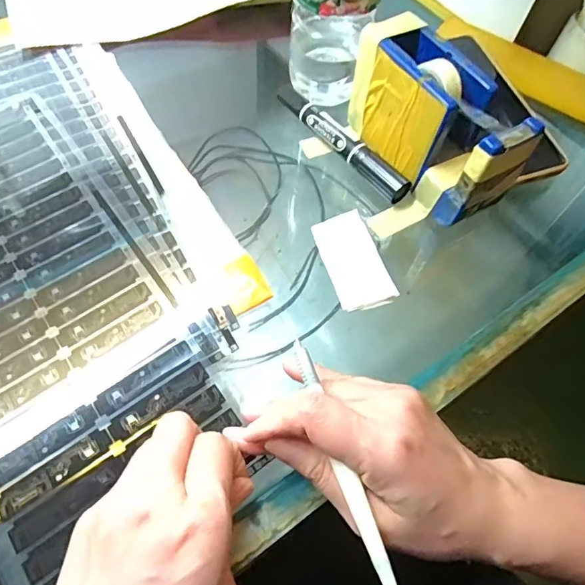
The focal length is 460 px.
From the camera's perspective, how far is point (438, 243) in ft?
1.785

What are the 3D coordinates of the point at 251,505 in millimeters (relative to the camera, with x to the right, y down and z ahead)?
(-22, 114, 247)

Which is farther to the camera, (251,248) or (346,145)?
(251,248)

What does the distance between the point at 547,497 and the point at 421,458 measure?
0.261ft

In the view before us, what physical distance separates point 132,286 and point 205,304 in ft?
0.161

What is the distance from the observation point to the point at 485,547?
0.724ft

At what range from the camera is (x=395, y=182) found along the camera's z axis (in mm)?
337

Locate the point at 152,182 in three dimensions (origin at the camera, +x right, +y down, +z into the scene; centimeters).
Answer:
(-10.4, -8.2, 33.5)

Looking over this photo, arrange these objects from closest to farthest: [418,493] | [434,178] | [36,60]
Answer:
[418,493]
[434,178]
[36,60]

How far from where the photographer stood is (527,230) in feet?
1.823

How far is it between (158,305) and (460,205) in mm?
208

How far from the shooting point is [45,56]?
396mm

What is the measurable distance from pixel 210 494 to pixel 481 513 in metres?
0.127

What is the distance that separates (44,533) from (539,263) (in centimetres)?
52.8

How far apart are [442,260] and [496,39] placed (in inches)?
9.01

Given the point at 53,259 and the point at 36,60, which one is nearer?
the point at 53,259

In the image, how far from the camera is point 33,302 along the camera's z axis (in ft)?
0.929

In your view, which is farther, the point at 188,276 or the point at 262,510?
the point at 188,276

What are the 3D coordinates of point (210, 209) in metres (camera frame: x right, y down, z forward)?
(-0.060, -0.060, 0.329)

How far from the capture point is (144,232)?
31.2 centimetres

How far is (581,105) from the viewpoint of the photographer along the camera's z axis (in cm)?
41.6

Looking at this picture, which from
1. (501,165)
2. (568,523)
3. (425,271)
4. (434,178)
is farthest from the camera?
(425,271)

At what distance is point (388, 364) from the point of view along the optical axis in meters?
0.465
